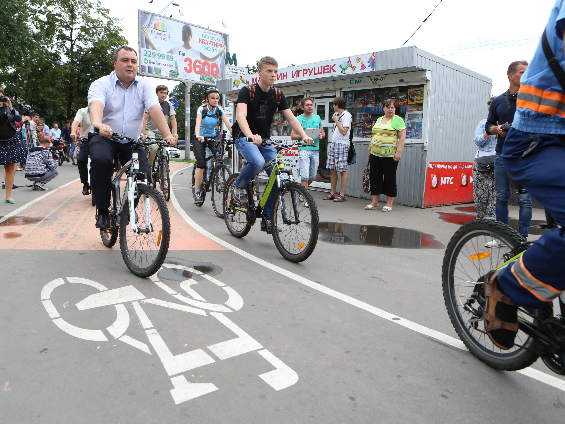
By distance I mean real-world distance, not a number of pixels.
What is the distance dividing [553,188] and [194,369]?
1929mm

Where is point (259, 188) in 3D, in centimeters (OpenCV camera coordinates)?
(-27, -28, 534)

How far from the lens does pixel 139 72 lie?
76.9 ft

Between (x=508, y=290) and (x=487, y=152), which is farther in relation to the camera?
(x=487, y=152)

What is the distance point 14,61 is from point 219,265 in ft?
99.0

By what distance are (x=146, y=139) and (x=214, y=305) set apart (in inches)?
74.7

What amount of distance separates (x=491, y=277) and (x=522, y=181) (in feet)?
1.60

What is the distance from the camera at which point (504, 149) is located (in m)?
2.08

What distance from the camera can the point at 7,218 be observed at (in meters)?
6.51

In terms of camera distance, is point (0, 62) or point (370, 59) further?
point (0, 62)

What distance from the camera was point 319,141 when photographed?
10.9 metres

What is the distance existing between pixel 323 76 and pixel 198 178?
3.99 metres

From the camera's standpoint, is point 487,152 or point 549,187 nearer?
point 549,187

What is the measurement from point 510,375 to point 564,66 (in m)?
1.61

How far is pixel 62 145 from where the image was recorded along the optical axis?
1976 centimetres

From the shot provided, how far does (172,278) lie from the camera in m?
3.91

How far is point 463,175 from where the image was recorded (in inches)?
379

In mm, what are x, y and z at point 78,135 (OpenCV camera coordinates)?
(-8850, -3331, 19341)

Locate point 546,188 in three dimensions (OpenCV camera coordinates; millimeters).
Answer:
(1107, -98, 1853)

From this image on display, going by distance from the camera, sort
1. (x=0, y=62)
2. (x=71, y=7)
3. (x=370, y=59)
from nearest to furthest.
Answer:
(x=370, y=59) < (x=0, y=62) < (x=71, y=7)

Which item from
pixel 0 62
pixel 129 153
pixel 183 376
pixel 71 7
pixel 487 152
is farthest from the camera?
pixel 71 7

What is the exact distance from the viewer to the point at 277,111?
5.65m

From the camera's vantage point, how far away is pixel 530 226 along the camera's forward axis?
6.99 metres
